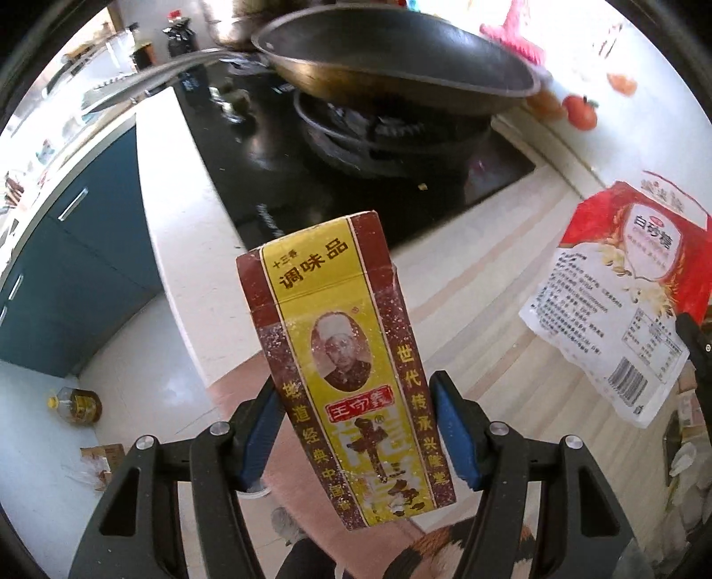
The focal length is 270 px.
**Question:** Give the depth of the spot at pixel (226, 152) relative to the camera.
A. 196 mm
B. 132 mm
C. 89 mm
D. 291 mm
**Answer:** D

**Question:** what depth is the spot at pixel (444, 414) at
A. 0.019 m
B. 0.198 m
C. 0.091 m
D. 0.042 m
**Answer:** C

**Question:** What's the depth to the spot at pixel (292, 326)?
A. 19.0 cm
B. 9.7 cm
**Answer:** B

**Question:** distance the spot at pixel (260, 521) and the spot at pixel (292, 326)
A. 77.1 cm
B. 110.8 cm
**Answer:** B

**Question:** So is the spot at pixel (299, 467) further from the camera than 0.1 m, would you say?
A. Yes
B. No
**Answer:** A

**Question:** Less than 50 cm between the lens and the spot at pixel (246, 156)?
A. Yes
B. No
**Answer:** A

